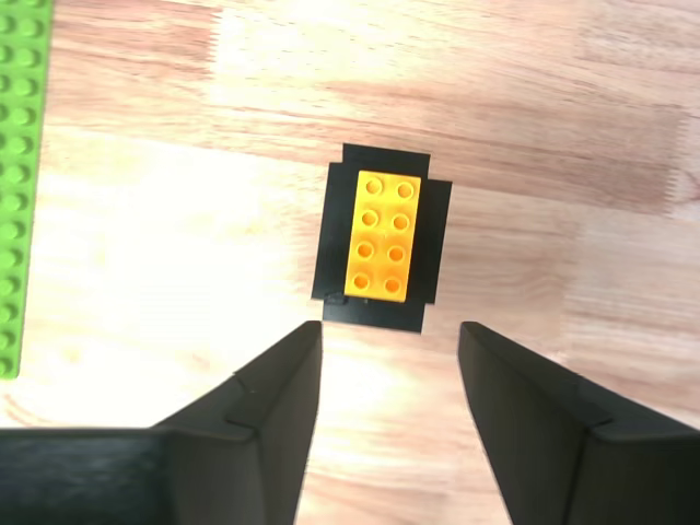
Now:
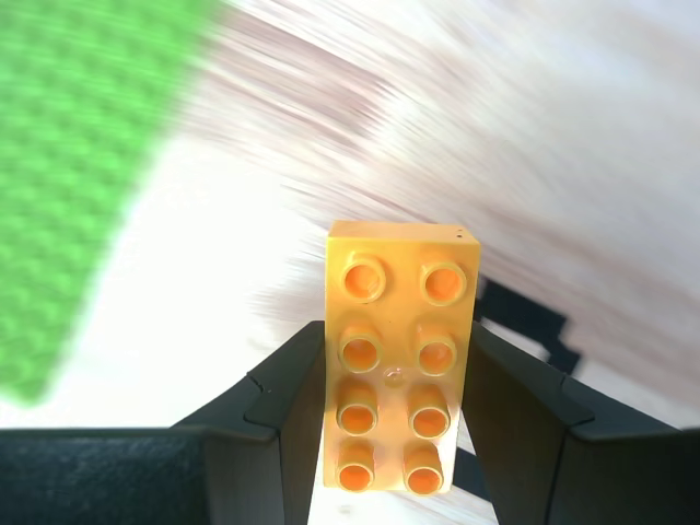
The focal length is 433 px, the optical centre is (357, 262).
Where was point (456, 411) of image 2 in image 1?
moved
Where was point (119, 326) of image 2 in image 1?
[53, 290]
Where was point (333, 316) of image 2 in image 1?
moved
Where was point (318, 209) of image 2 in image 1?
[184, 132]
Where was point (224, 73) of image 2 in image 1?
[66, 44]
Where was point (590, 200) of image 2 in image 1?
[406, 47]
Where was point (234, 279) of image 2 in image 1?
[135, 216]
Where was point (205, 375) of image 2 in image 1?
[138, 307]
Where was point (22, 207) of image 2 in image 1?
out of view
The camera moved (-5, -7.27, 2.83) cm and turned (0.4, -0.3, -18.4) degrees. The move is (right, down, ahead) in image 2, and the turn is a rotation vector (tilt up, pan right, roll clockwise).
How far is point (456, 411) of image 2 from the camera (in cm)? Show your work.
Same point in image 1: it moved, so can't triangulate
Depth by eye ≈ 10.0 cm
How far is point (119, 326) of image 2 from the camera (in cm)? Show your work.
Same point in image 1: (53, 290)
Lens distortion: small
Corrected for the turn = (53, 290) rotated by (-0.4, 0.3, 18.4) degrees = (63, 196)
Parallax in y = 196 − 326 = -130 px
Pixels from centre = 196 − 262 = -66 px
Depth = (focal length × move down − pixels from centre × move ahead) ÷ parallax = (433 × (-7.27) − (-66) × 2.83) ÷ (-130) = (-3147.91 − (-186.78)) ÷ (-130) = -2961.13 ÷ (-130) = 22.8 cm
